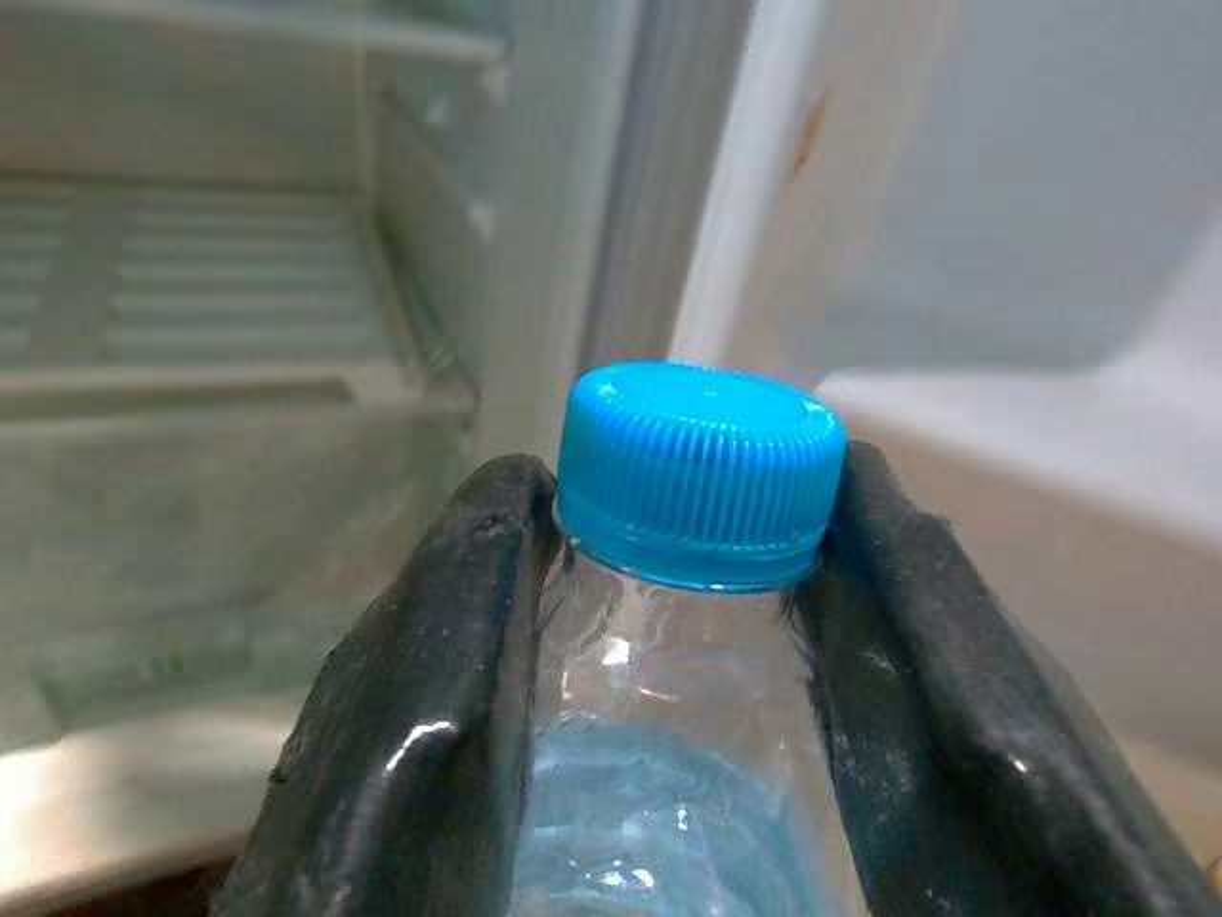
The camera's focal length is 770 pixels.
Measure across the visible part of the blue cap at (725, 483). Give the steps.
Real size ≈ 3.0 cm
Edge pixels: (559, 453), (833, 503)
Apparent size = √((833 - 559)² + (503 - 453)²) = 279 px
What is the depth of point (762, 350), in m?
0.182
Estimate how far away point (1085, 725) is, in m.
0.058
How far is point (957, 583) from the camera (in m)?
0.068
